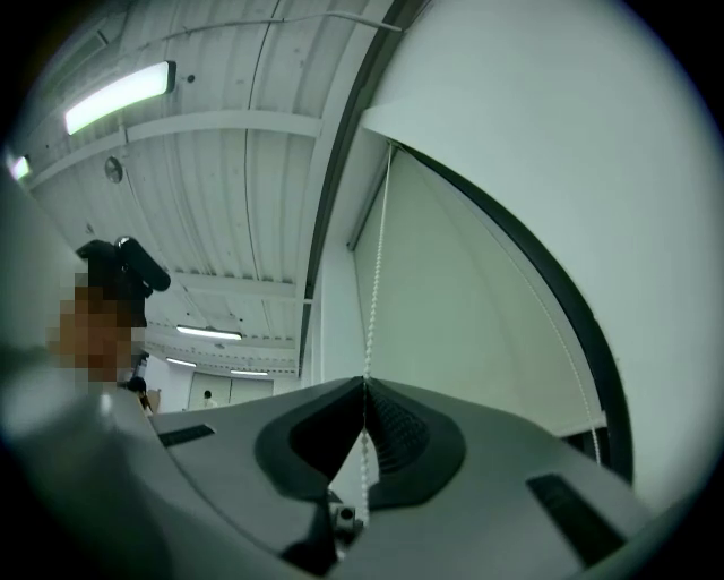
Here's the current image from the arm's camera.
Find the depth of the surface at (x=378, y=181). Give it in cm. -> Approximately 87.5cm.
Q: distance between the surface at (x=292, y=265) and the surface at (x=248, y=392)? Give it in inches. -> Approximately 210.7in.
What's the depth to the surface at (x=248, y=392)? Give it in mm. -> About 4405mm from the camera.
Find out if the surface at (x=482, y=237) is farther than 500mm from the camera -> No.
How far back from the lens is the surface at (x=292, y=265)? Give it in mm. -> Approximately 1746mm.
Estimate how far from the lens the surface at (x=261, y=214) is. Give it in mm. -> Looks like 1240mm.
